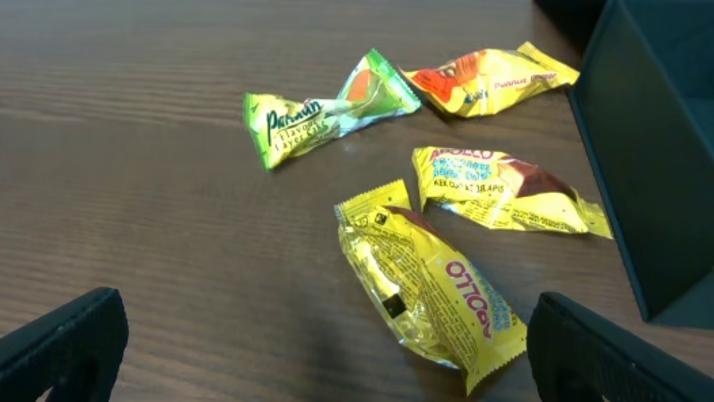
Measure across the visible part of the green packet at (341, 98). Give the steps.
Real size ≈ 11.2 cm
Opposite edges: (251, 134), (397, 76)
Apparent size = sqrt((397 - 251)^2 + (134 - 76)^2) = 157 px
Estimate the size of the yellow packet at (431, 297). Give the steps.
Real size ≈ 10.5 cm
Opposite edges: (349, 200), (494, 370)
Apparent size = sqrt((494 - 349)^2 + (370 - 200)^2) = 223 px
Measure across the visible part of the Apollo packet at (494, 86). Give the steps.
Real size ≈ 4.5 cm
Opposite edges: (484, 49), (501, 109)
Apparent size = sqrt((501 - 484)^2 + (109 - 49)^2) = 62 px
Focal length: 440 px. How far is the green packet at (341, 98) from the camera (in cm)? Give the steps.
Depth = focal length * real size / apparent size = 440 * 11.2 / 157 = 31.4 cm
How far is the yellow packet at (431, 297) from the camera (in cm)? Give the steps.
Depth = focal length * real size / apparent size = 440 * 10.5 / 223 = 20.7 cm
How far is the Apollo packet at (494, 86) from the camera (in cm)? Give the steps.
Depth = focal length * real size / apparent size = 440 * 4.5 / 62 = 31.9 cm
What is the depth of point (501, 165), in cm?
26.2
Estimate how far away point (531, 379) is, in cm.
20.4
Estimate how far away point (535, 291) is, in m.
0.233
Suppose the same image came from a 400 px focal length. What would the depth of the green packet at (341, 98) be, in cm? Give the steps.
Depth = focal length * real size / apparent size = 400 * 11.2 / 157 = 28.5 cm
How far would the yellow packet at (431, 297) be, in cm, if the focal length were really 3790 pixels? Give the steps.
Depth = focal length * real size / apparent size = 3790 * 10.5 / 223 = 178.5 cm
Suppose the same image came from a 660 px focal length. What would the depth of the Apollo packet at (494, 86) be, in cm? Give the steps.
Depth = focal length * real size / apparent size = 660 * 4.5 / 62 = 47.9 cm
